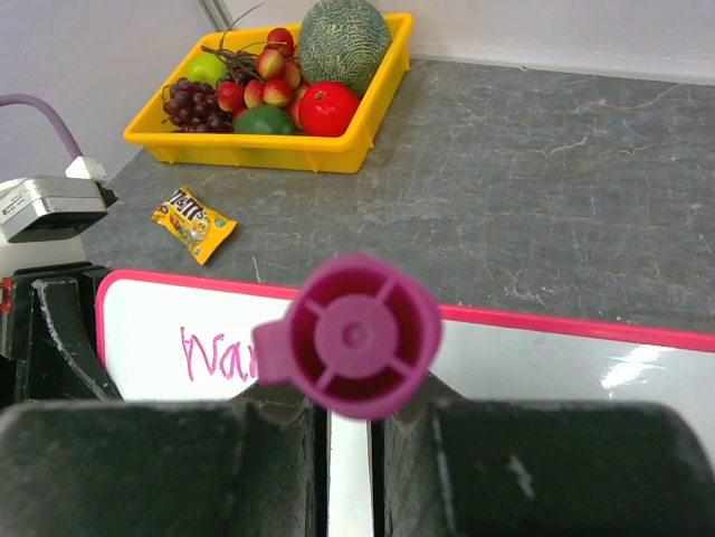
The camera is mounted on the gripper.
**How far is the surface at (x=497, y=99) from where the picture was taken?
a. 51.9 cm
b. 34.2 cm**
a.

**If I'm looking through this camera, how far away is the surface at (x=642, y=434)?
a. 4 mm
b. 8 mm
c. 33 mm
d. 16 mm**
c.

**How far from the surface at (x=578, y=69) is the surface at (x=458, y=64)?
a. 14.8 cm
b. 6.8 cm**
a.

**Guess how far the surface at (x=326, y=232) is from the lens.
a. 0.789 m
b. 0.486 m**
b.

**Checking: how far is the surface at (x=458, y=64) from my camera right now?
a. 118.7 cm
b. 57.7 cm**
b.

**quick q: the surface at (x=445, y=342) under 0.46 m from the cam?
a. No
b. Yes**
b.

